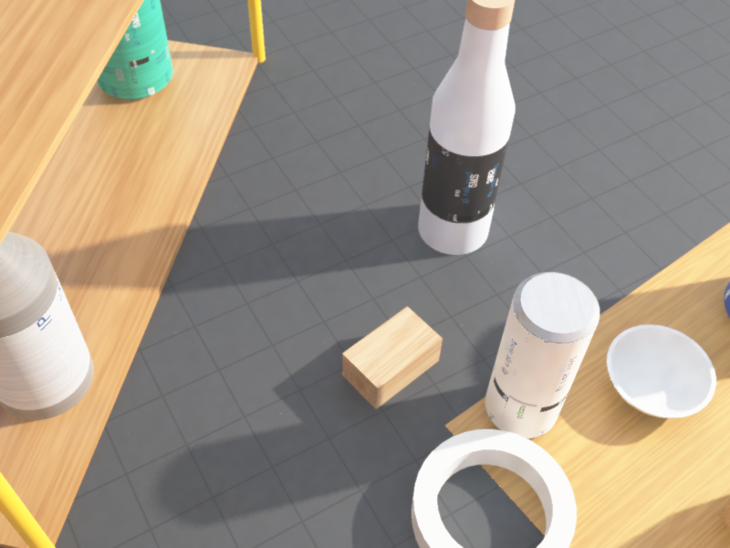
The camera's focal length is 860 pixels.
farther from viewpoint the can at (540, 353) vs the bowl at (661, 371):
The bowl
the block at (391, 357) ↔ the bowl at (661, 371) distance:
20.7 cm
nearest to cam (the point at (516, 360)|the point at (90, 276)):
The point at (516, 360)
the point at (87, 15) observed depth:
53.6 cm
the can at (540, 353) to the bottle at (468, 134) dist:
17.3 cm
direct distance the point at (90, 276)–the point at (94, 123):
17.8 cm
